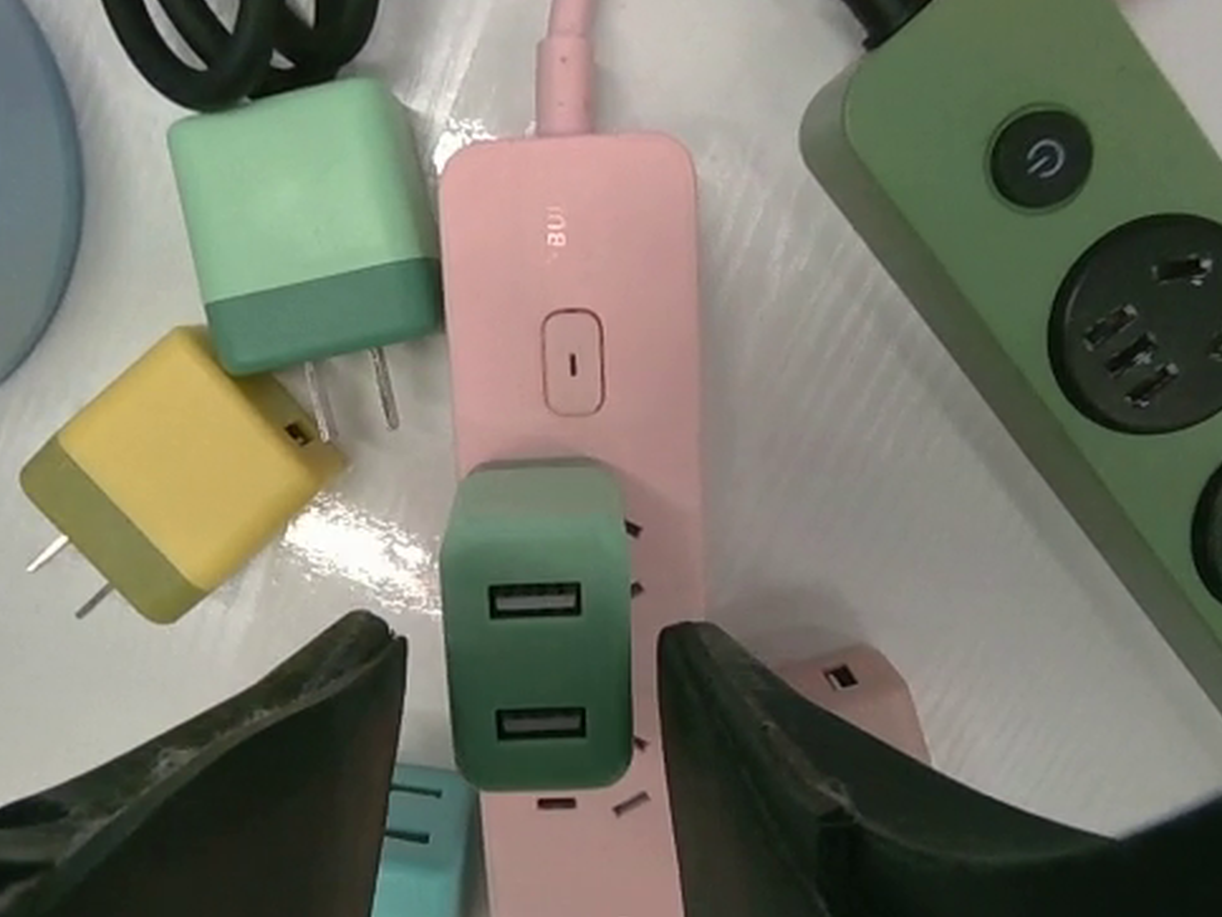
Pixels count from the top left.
If the mint adapter at (x=536, y=539) is pushed straight away from the teal plug at (x=306, y=203), which way does the mint adapter at (x=536, y=539) slide in the image, left or right?
Answer: right
If a card slides sideways across the lens and the mint adapter at (x=536, y=539) is still visible after the yellow plug at (x=188, y=463) is hidden, which side did the card come from, left or right?
Answer: left
Someone sees this photo reflected in a mirror. Which half, right or left, should they look at to find the teal plug at (x=306, y=203)?
Answer: right
